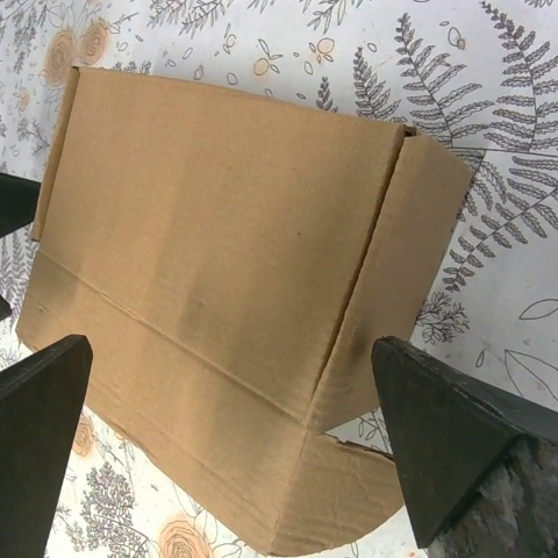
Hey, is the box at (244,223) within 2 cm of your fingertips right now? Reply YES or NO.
NO
